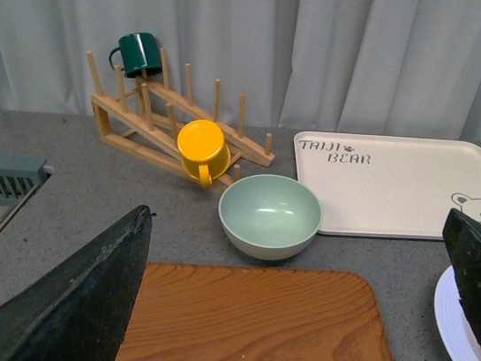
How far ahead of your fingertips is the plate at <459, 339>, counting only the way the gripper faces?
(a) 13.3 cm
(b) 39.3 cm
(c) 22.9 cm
(a)
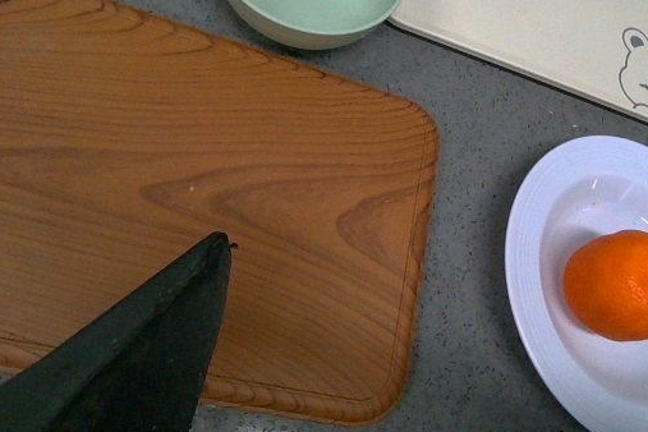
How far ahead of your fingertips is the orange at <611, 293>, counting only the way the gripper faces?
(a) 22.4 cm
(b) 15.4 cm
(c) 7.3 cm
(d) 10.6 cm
(b)
